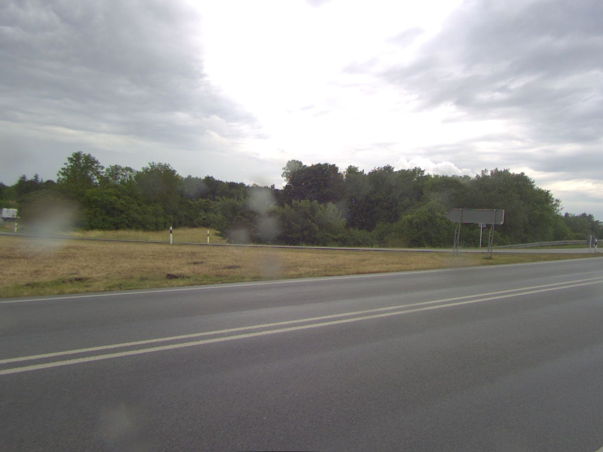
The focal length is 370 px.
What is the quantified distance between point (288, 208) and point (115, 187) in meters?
33.4

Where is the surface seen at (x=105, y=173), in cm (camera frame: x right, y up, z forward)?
(-3887, 994, 7142)

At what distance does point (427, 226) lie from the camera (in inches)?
1921

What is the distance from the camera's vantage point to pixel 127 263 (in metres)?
12.5

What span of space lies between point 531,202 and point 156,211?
6032cm

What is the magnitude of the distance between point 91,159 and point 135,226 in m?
19.3

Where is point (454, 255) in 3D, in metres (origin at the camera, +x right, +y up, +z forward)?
(7.96, -1.50, 19.83)

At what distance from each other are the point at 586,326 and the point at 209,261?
11.3 metres

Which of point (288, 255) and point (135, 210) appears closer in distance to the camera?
point (288, 255)

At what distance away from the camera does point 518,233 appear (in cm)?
5543

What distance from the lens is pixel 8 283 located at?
8.65 m

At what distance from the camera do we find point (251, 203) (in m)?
45.4

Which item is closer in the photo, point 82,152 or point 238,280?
point 238,280

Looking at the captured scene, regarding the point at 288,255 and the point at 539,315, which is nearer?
the point at 539,315

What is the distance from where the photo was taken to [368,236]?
158 ft

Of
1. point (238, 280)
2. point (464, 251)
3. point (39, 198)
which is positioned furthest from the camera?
point (39, 198)

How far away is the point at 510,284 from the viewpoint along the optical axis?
33.0ft

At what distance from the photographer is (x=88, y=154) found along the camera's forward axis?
219ft

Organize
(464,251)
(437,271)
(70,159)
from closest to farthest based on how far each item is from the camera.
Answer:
(437,271) → (464,251) → (70,159)

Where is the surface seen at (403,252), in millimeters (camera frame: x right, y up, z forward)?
(5796, -1441, 21659)

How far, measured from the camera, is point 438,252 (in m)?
21.7

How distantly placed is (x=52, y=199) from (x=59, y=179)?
4.18 metres

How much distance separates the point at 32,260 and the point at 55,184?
2001 inches
